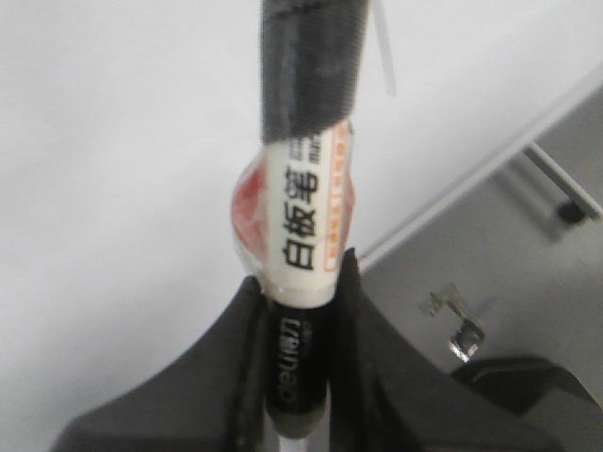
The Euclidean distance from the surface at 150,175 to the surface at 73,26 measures 3 inches.
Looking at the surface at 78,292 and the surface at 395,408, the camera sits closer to the surface at 395,408.
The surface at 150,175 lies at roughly 10 inches from the camera.
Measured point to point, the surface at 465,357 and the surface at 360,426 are 41 inches apart.
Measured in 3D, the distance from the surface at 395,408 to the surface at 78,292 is 10 inches.
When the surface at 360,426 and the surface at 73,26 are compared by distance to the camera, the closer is the surface at 360,426.
